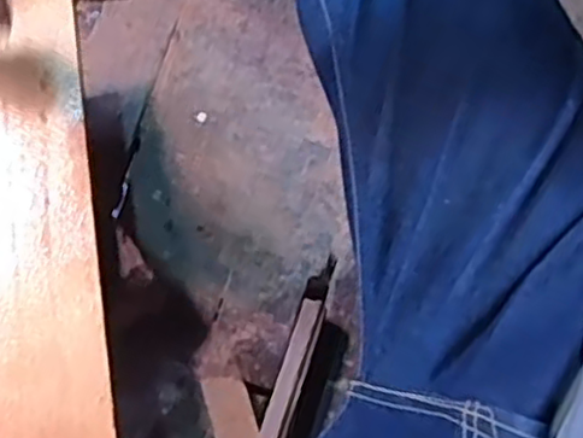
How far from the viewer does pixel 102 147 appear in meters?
0.694

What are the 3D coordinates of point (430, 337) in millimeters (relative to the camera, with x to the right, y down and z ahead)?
(77, 66, 453)

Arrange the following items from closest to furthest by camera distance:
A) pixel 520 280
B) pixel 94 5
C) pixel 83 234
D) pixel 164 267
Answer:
1. pixel 520 280
2. pixel 83 234
3. pixel 164 267
4. pixel 94 5

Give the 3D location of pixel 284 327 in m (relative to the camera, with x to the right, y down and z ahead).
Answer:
(-0.006, 0.088, 0.651)

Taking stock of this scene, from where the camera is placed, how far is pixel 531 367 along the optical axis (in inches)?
16.38

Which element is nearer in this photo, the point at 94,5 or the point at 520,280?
the point at 520,280

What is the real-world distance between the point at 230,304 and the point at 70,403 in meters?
0.176

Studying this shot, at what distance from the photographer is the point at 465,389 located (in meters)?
0.428

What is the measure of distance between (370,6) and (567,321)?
8.38 inches

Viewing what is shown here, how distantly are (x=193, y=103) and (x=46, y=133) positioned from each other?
168 mm

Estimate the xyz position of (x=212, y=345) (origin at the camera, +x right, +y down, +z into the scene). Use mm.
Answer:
(-64, 102, 648)

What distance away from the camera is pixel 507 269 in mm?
448

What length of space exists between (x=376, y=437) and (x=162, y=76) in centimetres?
40.3

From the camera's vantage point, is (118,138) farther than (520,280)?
Yes

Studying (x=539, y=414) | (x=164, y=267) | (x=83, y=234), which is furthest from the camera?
(x=164, y=267)

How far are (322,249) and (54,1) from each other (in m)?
0.293

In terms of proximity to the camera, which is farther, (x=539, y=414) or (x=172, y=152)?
(x=172, y=152)

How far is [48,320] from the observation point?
0.535 meters

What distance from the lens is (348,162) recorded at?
49.7 centimetres

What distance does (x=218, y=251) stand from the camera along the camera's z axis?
2.210ft

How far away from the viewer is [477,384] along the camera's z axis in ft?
1.398

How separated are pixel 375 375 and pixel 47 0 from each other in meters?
0.382

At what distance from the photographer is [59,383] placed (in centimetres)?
52.4
